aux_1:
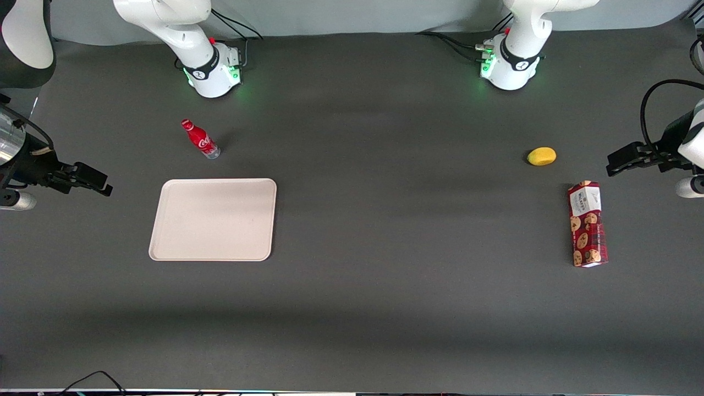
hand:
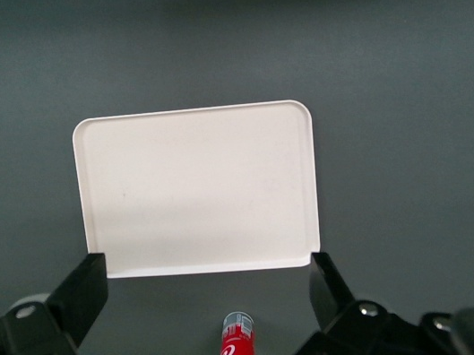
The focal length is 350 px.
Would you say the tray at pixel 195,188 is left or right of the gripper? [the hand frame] Left.
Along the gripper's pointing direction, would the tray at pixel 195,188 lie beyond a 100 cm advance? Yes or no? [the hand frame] No.
